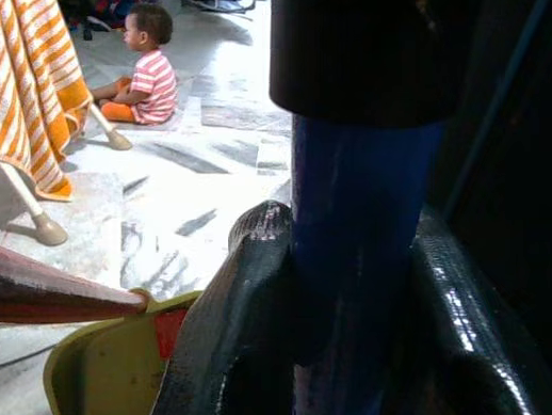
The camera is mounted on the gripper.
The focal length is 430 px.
Of the point at (115, 195) and the point at (303, 155), the one with the larger depth is the point at (115, 195).
When the point at (305, 402) and the point at (435, 277) are compared by distance to the camera, the closer is the point at (435, 277).
The real-world distance between the point at (429, 300) and the point at (305, 402) is approximately 1.7 inches.
